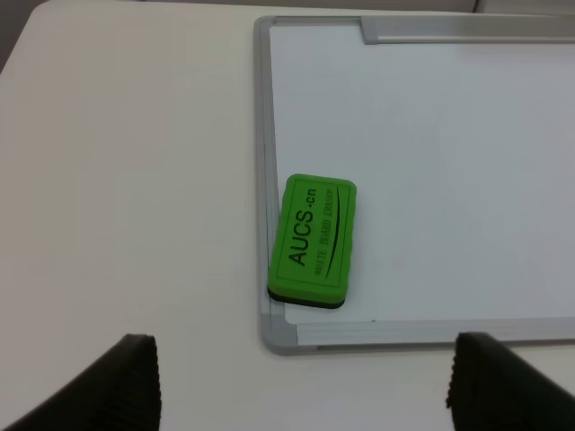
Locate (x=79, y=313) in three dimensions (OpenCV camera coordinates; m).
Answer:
(-0.146, 0.072, 0.390)

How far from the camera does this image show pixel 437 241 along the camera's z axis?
439mm

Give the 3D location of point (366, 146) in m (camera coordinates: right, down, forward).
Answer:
(0.072, -0.060, 0.497)

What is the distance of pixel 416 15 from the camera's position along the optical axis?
2.040 ft

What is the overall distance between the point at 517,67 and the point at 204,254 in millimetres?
387

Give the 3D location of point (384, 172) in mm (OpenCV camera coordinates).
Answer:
(86, -35, 480)

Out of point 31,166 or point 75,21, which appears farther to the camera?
point 75,21

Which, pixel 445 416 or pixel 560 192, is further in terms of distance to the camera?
pixel 560 192

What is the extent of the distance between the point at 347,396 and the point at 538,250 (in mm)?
199

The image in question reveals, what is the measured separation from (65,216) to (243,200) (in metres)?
0.142

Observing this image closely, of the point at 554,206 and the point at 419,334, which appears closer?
the point at 419,334

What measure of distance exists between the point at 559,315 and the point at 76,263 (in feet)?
1.183

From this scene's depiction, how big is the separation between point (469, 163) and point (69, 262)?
0.345 meters

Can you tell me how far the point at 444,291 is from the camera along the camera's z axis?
41.4cm

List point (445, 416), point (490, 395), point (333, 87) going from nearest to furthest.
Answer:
point (490, 395) < point (445, 416) < point (333, 87)

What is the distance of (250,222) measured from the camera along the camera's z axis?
1.451 feet

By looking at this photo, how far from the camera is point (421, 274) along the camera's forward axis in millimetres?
421

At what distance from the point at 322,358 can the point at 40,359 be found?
7.46 inches

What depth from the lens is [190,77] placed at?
1.783 feet

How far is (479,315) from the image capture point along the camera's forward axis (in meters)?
0.404

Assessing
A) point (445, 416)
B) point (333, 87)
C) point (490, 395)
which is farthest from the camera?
point (333, 87)

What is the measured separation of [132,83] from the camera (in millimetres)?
534

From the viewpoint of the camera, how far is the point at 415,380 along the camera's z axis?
37.4cm
